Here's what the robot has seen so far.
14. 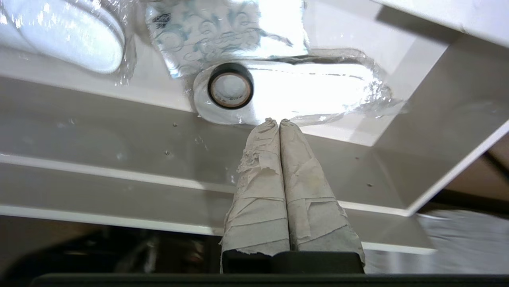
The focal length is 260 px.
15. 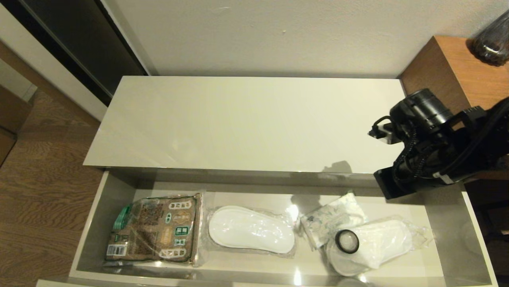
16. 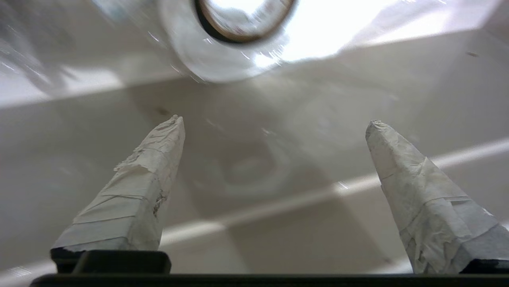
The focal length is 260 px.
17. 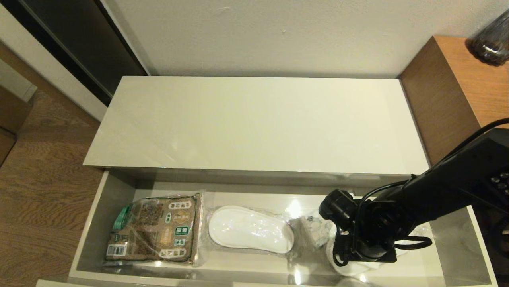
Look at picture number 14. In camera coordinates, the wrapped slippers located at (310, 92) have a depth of 14.9 inches.
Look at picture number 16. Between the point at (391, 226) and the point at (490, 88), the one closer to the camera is the point at (391, 226).
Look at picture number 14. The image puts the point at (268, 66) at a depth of 13.8 inches.
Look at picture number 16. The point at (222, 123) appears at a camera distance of 8.9 inches.
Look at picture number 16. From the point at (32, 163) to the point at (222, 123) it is 5.9 inches.
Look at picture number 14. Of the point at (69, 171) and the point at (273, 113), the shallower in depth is the point at (69, 171).
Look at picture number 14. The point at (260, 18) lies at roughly 12.1 inches from the camera.
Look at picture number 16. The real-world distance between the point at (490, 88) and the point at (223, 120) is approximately 10.4 inches.
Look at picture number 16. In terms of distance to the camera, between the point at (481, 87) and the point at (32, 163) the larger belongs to the point at (481, 87).
